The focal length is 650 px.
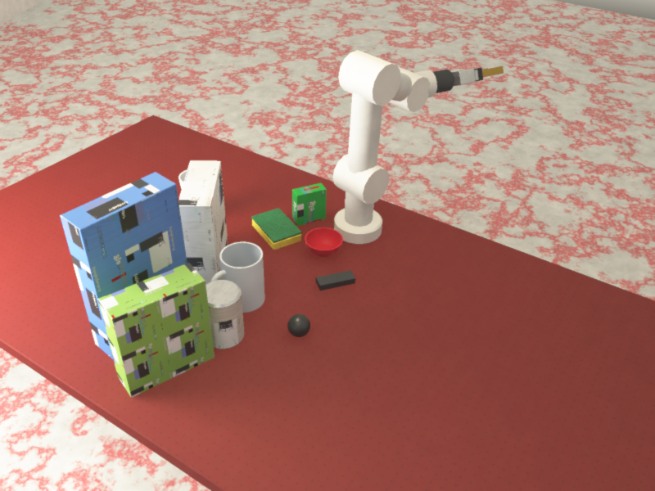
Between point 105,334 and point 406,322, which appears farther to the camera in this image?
point 406,322

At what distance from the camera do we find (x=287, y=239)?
4.700 ft

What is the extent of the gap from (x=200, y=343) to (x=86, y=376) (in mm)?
207

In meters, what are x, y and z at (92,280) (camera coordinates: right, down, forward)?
(-0.379, 0.056, 1.052)

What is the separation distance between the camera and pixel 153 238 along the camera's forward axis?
1.114 metres

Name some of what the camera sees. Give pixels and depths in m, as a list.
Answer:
- box [309, 204]: 1.480 m
- mug [244, 275]: 1.215 m
- sponge [276, 228]: 1.450 m

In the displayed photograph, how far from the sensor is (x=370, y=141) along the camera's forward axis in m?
1.324

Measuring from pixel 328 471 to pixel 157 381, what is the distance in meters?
0.337

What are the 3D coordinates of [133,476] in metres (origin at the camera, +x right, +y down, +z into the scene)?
(-0.501, 0.598, 1.686)

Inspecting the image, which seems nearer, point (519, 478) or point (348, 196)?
point (519, 478)

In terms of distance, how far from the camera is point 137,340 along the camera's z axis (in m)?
1.042

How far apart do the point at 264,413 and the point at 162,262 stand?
12.65 inches

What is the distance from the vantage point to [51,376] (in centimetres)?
114.4

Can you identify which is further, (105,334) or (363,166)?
(363,166)

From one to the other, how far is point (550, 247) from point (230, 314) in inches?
67.38

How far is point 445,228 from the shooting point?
4.951 feet

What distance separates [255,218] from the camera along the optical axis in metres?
1.478

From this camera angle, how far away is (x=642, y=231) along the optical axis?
102.46 inches
